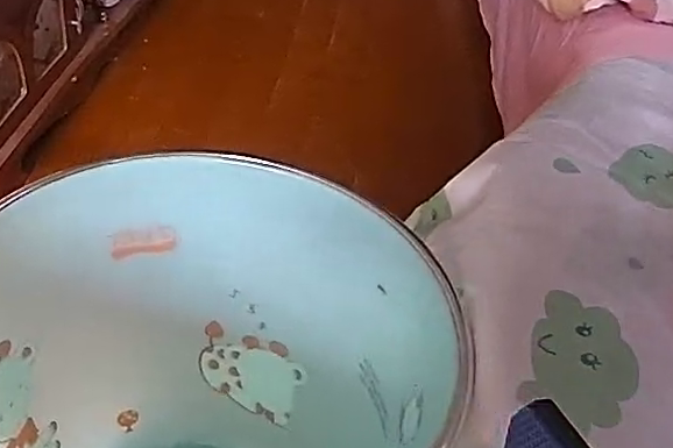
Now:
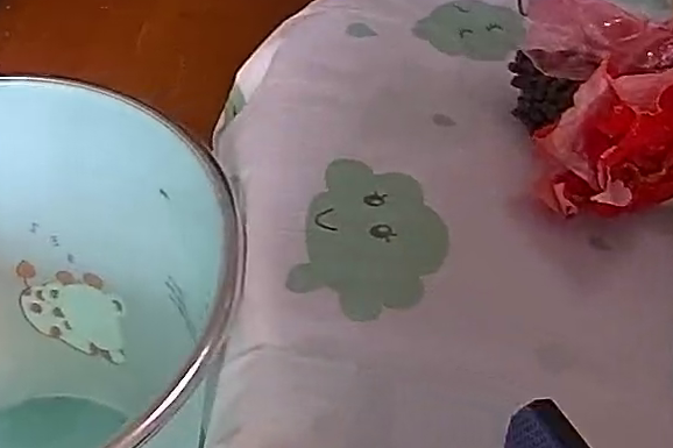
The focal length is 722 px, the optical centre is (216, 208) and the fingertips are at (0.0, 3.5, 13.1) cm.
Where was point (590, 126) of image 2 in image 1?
out of view
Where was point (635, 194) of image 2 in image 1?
out of view
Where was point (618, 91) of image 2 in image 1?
out of view
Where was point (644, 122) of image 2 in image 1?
out of view
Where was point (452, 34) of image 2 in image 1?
[639, 179]
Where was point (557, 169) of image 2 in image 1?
out of view
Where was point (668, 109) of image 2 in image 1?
out of view
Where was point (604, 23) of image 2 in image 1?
out of view
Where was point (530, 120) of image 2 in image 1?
out of view
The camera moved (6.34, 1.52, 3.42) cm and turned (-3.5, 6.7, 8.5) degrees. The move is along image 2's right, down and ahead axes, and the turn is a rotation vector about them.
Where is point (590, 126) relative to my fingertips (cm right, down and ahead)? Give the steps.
In image 1: out of view, so can't triangulate
Estimated depth ≈ 20.4 cm
Right of the camera ≈ 11.8 cm
Down from the camera ≈ -2.6 cm
Offset = (right, down, depth) − fingertips = (11.8, -2.6, 20.4) − (0.0, 3.5, 13.1) = (11.8, -6.1, 7.3) cm
Would the fingertips close on that exact spot? no
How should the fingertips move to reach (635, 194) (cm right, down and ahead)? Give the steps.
In image 1: out of view, so can't triangulate
Estimated depth ≈ 21.6 cm
Right of the camera ≈ 14.3 cm
Down from the camera ≈ -0.4 cm
Offset = (right, down, depth) − fingertips = (14.3, -0.4, 21.6) − (0.0, 3.5, 13.1) = (14.3, -3.9, 8.5) cm
Would the fingertips close on that exact spot? no
